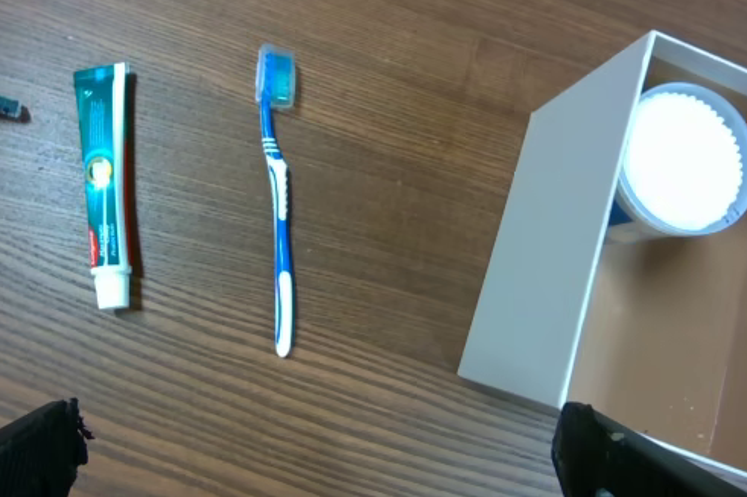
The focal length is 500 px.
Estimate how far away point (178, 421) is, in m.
0.281
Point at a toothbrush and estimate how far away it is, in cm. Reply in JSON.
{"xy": [277, 60], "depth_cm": 30.3}
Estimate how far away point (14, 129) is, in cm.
28.7
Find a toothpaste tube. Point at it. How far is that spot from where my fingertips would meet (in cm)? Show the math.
Where the fingertips would meet: pixel (313, 427), depth ≈ 9.5 cm
Toothpaste tube: pixel (101, 82), depth ≈ 28.8 cm
Ahead = object depth − fingertip depth = 28.8 − 9.5 = 19.3 cm
Right of the fingertips ≈ -12.7 cm
Down from the fingertips ≈ -13.3 cm
Straight-line distance = √(ahead² + right² + down²) = √(19.3² + (-12.7)² + (-13.3)²) = 26.7 cm
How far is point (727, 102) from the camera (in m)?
0.247
